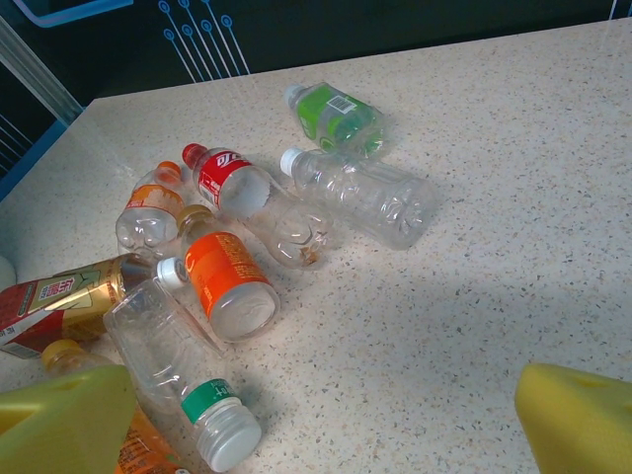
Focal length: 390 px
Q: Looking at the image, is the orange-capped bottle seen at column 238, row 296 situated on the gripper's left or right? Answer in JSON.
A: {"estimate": "left"}
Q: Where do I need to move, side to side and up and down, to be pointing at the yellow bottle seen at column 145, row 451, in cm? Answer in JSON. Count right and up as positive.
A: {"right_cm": -11.4, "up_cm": -16.2}
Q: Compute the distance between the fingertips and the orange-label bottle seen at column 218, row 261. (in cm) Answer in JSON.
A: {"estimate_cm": 24.2}
